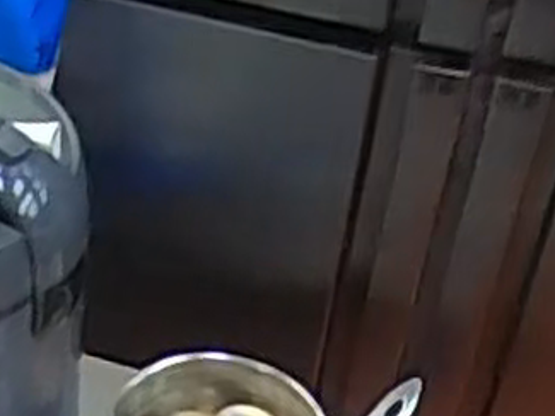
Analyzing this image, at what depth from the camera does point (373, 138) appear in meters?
1.38

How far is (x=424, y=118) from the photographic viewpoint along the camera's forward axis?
4.451ft

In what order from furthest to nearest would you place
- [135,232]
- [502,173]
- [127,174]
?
[135,232] > [127,174] > [502,173]

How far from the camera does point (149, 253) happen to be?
1909 millimetres

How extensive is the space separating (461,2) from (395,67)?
0.51m

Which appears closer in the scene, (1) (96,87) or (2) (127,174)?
(1) (96,87)

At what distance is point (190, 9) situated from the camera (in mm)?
1301

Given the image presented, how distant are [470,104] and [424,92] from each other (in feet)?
0.17

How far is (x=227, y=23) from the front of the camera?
1274 mm

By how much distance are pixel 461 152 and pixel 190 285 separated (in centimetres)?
71.2

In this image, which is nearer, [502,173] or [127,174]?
[502,173]

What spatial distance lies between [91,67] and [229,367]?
0.58 meters

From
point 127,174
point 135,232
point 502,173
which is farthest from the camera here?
point 135,232

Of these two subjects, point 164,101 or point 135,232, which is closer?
point 164,101

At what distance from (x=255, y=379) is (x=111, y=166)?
777 millimetres

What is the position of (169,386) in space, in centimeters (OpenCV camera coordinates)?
(-7.7, 12.7, 88.8)

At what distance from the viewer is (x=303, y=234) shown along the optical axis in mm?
1966

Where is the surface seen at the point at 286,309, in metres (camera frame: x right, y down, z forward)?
(0.013, 0.173, 2.141)

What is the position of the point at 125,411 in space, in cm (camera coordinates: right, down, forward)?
(-10.6, 14.2, 86.5)

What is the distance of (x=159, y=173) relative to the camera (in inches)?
65.83

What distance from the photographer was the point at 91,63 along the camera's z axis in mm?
1372

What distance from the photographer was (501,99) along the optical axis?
1.30 m

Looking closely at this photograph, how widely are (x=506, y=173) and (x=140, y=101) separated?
1.401ft
